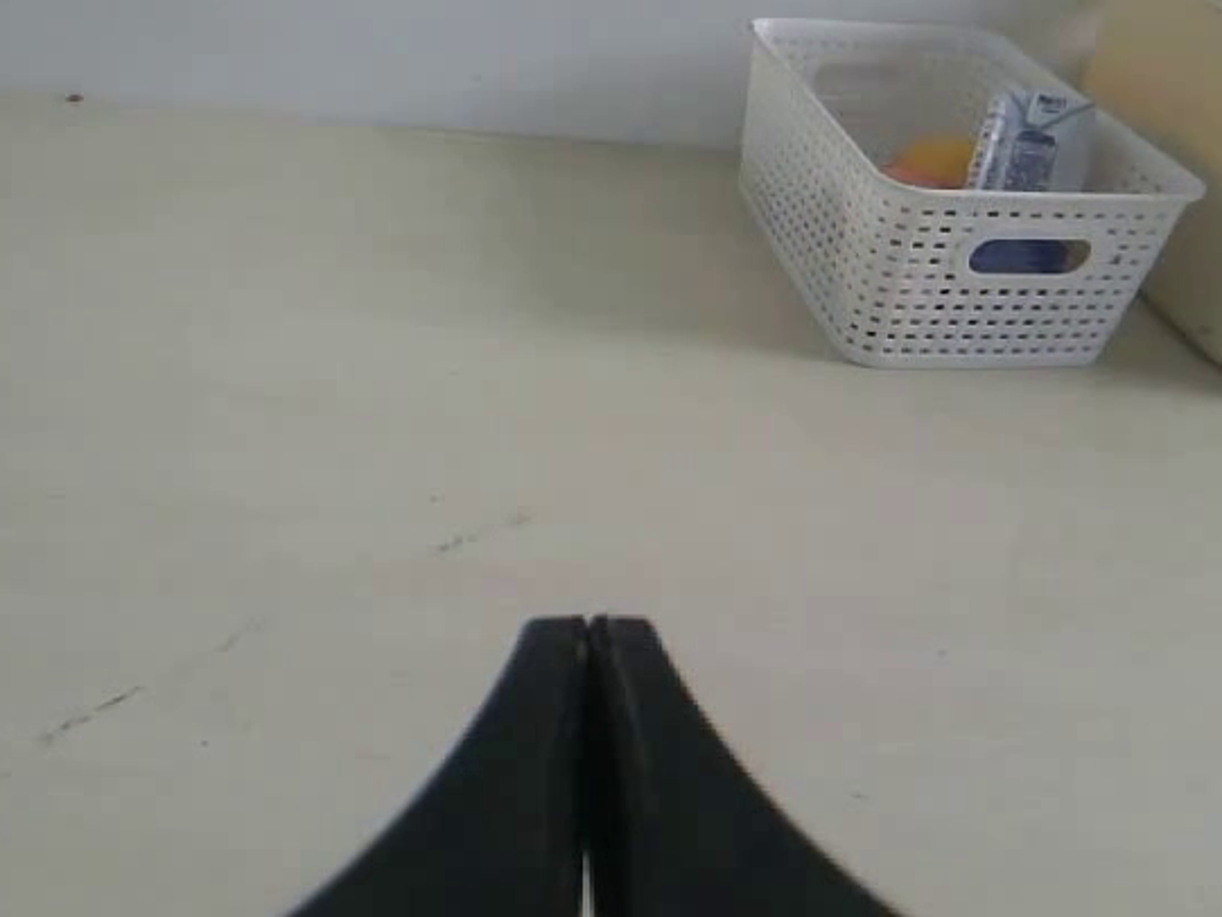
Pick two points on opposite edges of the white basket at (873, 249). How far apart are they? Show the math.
Actual span ~ 21.6 cm
Edge pixels: (745, 188), (1183, 209)
Span in pixels = sqrt((1183 - 745)**2 + (209 - 188)**2) = 439 px
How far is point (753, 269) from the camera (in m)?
0.556
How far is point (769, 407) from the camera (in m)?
0.458
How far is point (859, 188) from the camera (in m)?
0.461
